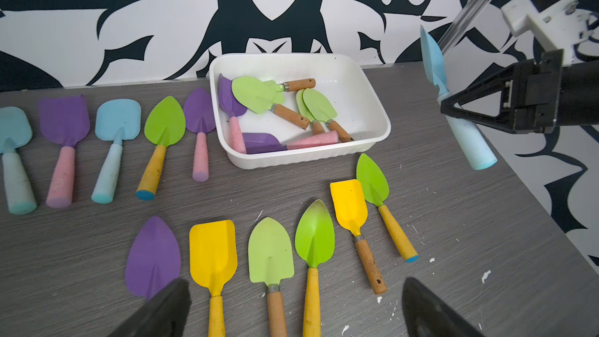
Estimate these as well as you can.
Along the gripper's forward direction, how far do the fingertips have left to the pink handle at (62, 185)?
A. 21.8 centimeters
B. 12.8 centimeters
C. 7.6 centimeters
A. 21.8 centimeters
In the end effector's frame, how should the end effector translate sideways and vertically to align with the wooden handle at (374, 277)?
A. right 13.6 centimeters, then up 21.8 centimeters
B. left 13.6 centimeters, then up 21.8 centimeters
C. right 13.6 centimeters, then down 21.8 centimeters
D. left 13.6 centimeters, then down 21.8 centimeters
C. right 13.6 centimeters, then down 21.8 centimeters
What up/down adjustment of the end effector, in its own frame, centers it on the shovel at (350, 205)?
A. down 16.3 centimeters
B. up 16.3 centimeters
A. down 16.3 centimeters
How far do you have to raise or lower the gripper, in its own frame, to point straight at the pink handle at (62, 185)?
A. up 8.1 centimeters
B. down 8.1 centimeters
B. down 8.1 centimeters
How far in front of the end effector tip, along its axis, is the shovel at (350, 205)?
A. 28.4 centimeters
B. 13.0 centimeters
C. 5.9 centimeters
A. 28.4 centimeters
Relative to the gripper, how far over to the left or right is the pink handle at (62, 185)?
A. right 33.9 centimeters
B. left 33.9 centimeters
B. left 33.9 centimeters
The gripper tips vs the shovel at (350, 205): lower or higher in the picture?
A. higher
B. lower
B. lower
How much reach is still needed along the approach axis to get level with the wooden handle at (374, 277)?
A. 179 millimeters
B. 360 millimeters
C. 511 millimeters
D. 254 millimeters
A. 179 millimeters
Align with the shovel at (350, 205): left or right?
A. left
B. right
B. right
